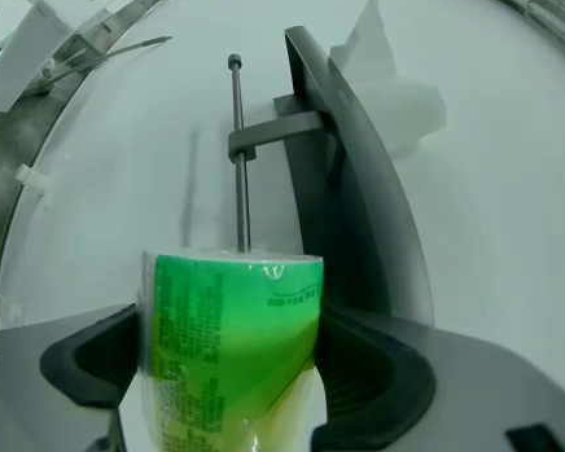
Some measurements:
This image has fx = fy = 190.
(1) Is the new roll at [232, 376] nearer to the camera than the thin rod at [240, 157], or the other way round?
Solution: The new roll.
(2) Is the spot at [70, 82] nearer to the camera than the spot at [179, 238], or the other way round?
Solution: The spot at [179, 238].
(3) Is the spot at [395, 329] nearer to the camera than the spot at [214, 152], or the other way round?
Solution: The spot at [395, 329].
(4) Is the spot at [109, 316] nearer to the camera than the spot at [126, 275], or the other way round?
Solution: The spot at [109, 316].
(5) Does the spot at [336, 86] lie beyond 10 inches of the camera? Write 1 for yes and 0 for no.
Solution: 0
